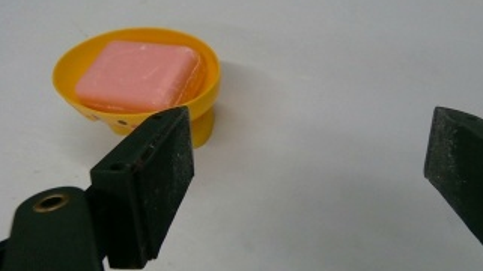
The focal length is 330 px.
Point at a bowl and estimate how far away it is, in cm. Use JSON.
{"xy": [75, 60], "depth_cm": 24.2}
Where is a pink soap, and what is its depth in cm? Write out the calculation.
Pixel: (142, 77)
Opposite edges: (83, 76), (202, 76)
Apparent size = 202 - 83 = 119 px
Actual size ≈ 8.1 cm
Distance from the camera = focal length * actual size / apparent size = 330 * 8.1 / 119 = 22.5 cm
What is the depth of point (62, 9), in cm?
37.4
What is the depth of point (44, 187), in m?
0.242
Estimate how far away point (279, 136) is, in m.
0.236
